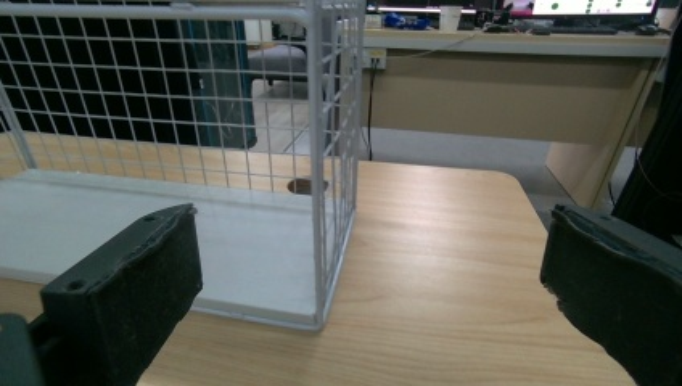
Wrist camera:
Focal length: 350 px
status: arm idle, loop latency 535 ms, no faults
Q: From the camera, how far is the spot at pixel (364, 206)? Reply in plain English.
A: In this image, the depth of the spot at pixel (364, 206) is roughly 0.373 metres.
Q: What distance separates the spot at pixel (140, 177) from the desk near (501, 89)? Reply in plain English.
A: The segment joining the spot at pixel (140, 177) and the desk near (501, 89) has a length of 1.480 metres.
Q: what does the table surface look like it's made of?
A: It looks like wood or a wood-grain laminate.
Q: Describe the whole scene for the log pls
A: Two dark gripper fingers reach in from the left and right over a light wood-grain table. A pale wire-mesh rack with a flat white base sits on the left of the table. Behind it is an office area with another desk, a lit screen and some cables.
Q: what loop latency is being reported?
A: The reported loop latency is 535 ms.
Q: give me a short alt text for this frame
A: Gripper view of an office tabletop
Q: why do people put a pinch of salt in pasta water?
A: It seasons the pasta as it cooks.
